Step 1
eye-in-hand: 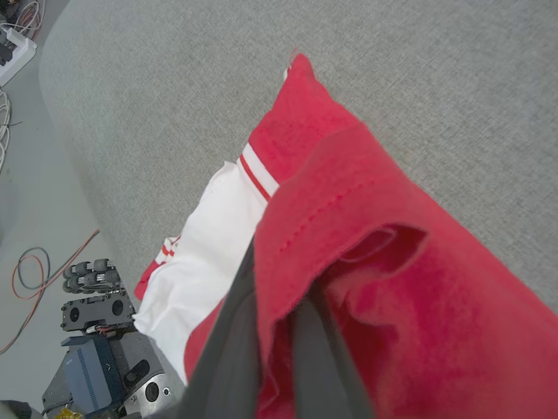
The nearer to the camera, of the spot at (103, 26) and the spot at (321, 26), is the spot at (321, 26).
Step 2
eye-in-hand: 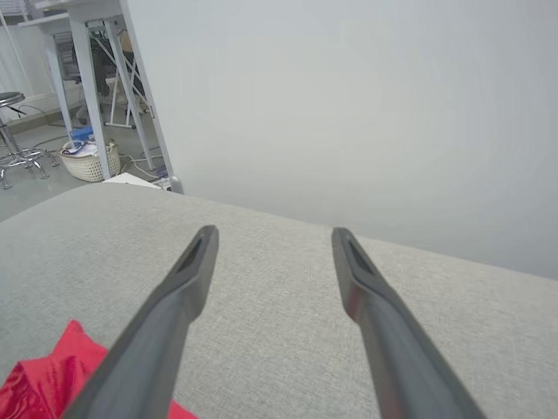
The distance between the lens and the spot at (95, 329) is 286 mm.
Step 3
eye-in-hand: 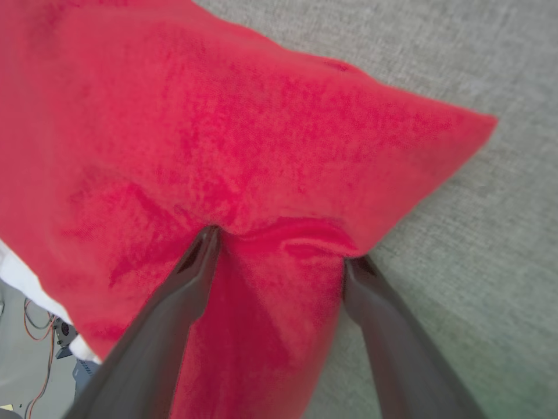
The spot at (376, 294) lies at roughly 77 mm from the camera.
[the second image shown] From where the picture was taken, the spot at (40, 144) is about 2212 mm away.
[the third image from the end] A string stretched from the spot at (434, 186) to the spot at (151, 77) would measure 229 mm.
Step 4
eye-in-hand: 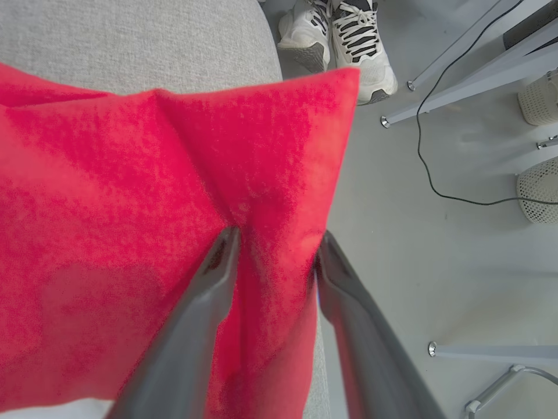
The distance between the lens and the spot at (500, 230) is 1096 mm.
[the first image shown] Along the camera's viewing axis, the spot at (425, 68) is 149 mm out.
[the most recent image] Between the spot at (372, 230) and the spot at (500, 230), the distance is 631 mm.
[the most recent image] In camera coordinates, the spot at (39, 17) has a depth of 149 mm.
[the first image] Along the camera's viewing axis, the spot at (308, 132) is 150 mm out.
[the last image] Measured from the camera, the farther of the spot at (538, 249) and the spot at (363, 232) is the spot at (538, 249).
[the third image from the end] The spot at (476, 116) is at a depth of 455 mm.
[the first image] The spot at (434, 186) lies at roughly 137 mm from the camera.
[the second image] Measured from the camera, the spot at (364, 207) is 629 mm away.
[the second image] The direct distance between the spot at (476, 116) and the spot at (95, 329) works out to 595 mm.
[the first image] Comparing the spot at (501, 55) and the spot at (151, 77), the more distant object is the spot at (151, 77).
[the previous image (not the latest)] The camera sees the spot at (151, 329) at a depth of 65 mm.
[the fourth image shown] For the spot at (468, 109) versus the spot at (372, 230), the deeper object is the spot at (468, 109).
